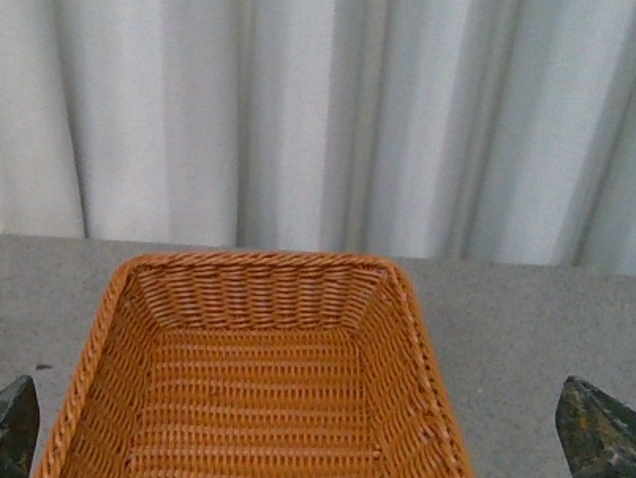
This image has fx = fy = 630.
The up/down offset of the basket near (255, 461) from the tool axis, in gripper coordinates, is 27 centimetres down.
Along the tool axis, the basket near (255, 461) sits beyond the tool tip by 23 centimetres.
